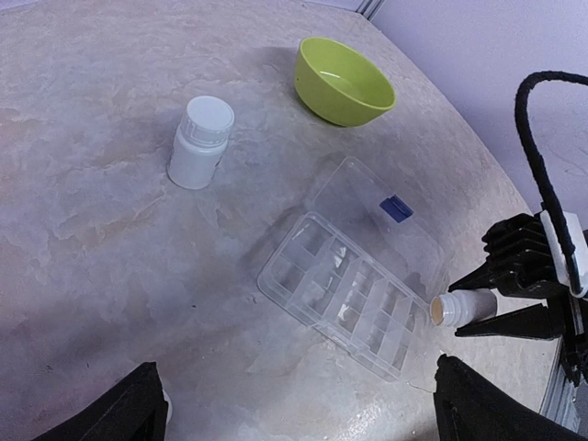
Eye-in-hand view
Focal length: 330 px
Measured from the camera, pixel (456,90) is 60.4cm away.
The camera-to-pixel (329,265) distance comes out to 23.1cm.
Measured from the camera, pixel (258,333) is 18.3cm away.
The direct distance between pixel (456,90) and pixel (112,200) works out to 68.3cm.
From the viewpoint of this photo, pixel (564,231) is 9.8cm away.
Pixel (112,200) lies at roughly 18.0cm from the camera.
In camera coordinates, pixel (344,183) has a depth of 28.2cm.
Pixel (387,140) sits 35.6cm from the camera.
